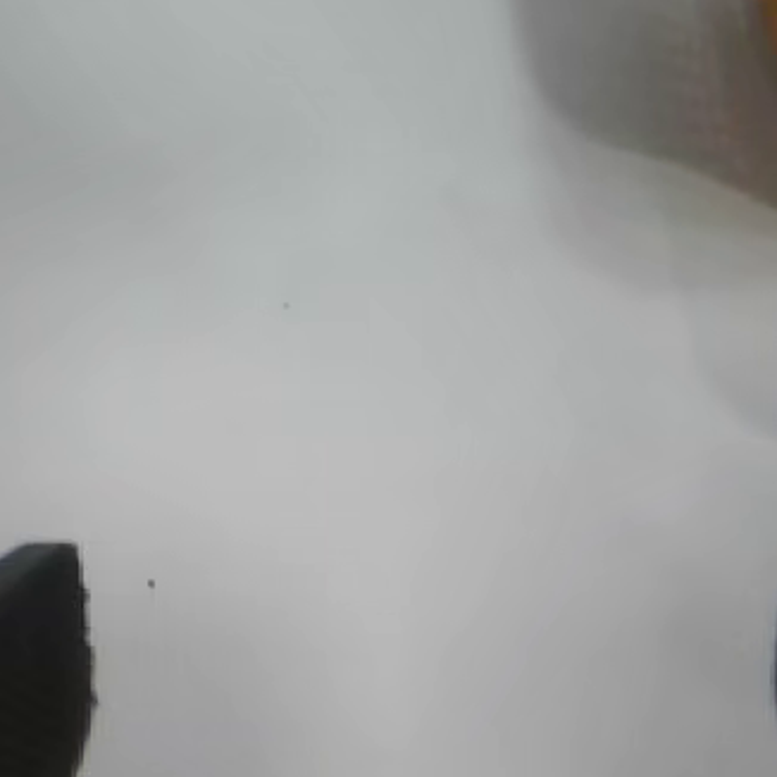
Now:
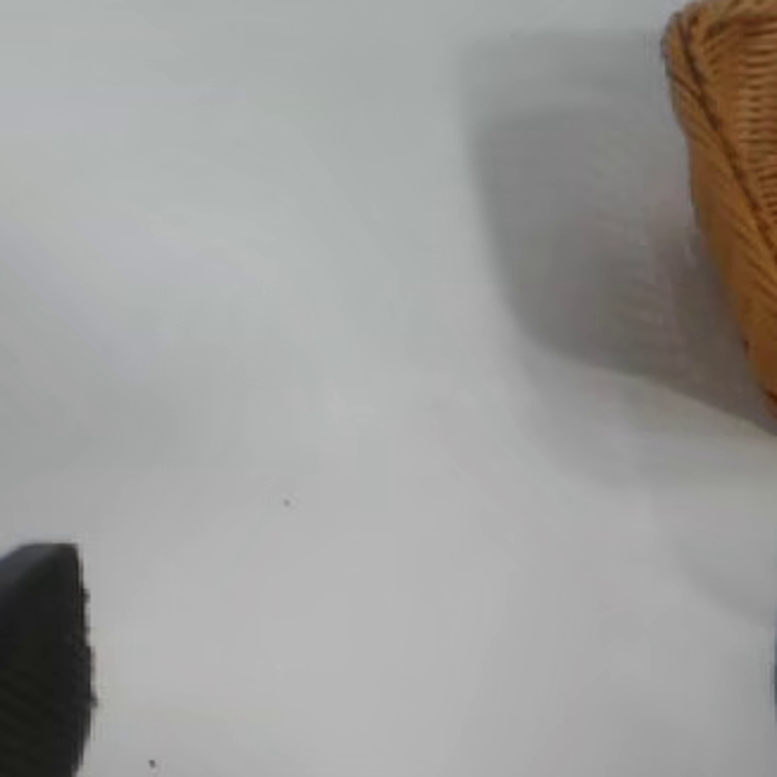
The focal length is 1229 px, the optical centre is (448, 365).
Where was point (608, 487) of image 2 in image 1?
[637, 289]
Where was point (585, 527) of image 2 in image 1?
[610, 335]
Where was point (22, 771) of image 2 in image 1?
on the gripper
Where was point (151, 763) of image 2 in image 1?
[150, 584]
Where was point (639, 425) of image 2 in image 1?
[674, 218]
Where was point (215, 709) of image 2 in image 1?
[214, 528]
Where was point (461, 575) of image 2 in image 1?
[475, 387]
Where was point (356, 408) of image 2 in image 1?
[362, 196]
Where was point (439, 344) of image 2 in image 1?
[455, 121]
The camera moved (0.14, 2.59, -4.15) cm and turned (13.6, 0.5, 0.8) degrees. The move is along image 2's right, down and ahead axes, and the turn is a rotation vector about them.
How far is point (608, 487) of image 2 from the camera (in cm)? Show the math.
Same point in image 1: (637, 289)
Lens distortion: small
With the camera's turn undone = (637, 289) rotated by (-13.6, -0.5, -0.8) degrees = (629, 580)
Disparity in y = 580 - 487 = 93 px
Pixels from centre = 580 - 365 = 215 px
Depth = (focal length * move down - pixels from centre * move ahead) / disparity = (1229 * 2.59 - 215 * (-4.15)) / 93 = (3183.11 - (-892.25)) / 93 = 4075.36 / 93 = 43.8 cm
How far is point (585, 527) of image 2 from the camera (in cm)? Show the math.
Same point in image 1: (610, 335)
Lens distortion: small
With the camera's turn undone = (610, 335) rotated by (-13.6, -0.5, -0.8) degrees = (604, 628)
Disparity in y = 628 - 527 = 101 px
Pixels from centre = 628 - 365 = 263 px
Depth = (focal length * move down - pixels from centre * move ahead) / disparity = (1229 * 2.59 - 263 * (-4.15)) / 101 = (3183.11 - (-1091.45)) / 101 = 4274.56 / 101 = 42.3 cm
